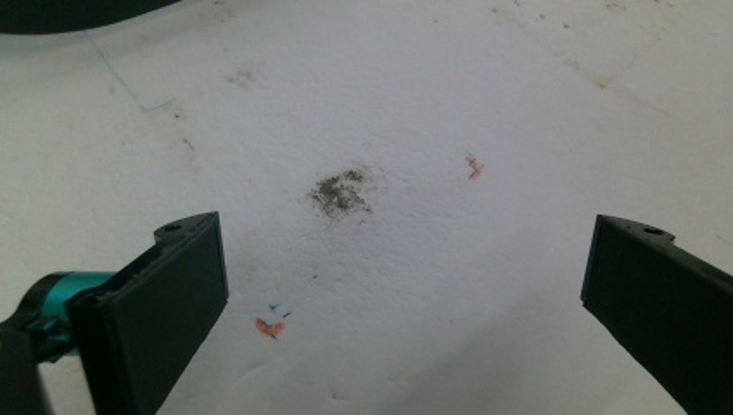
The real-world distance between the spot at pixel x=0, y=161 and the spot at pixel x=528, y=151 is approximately 207 millimetres.
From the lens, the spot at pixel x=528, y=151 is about 162 millimetres away.
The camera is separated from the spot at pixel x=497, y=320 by 127 millimetres.
